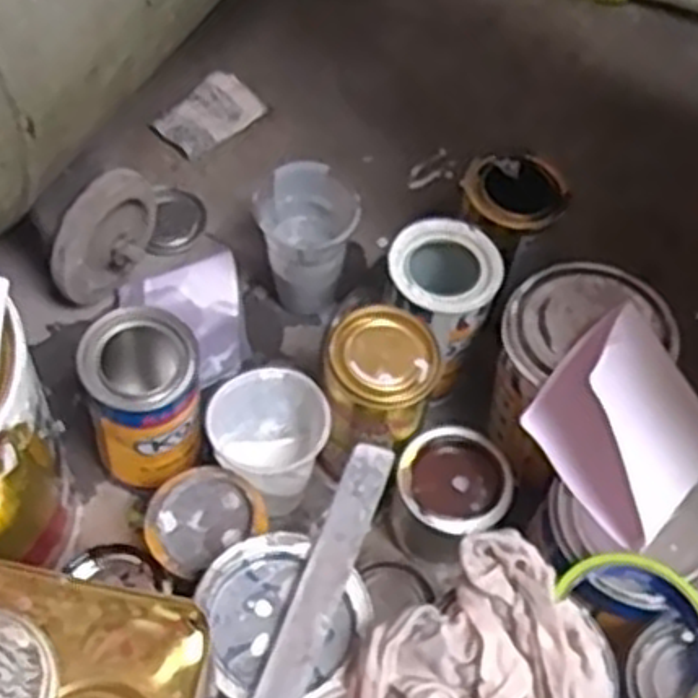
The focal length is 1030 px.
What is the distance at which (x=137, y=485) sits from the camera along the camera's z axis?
71.1 centimetres

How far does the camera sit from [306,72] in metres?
0.97

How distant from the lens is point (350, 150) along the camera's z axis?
3.037ft

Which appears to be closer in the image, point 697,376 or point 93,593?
point 93,593

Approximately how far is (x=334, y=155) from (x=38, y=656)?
0.60 meters

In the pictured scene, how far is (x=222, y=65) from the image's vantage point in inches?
38.62

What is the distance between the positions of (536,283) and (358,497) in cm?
18.6

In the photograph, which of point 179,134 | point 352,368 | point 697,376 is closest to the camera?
point 352,368

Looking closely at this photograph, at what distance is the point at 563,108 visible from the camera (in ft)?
3.15

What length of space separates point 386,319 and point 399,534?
0.16m

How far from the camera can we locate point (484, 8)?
3.375 ft

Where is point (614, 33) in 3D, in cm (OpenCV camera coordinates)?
(26.3, -31.4, 104.1)

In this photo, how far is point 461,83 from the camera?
96.0 centimetres

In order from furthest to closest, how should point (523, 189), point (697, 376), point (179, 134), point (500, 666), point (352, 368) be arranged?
point (179, 134)
point (697, 376)
point (523, 189)
point (352, 368)
point (500, 666)

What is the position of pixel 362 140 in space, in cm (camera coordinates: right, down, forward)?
(1.1, -18.8, 93.1)

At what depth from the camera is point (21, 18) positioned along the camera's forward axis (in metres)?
0.50

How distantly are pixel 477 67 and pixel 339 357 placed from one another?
0.44 m

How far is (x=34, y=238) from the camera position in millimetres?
765

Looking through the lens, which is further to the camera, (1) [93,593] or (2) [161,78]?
(2) [161,78]

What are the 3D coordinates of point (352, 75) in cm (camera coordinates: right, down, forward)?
(0.3, -25.6, 96.7)

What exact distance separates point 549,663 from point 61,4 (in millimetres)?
414

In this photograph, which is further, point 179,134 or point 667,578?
point 179,134

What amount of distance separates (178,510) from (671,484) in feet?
0.99
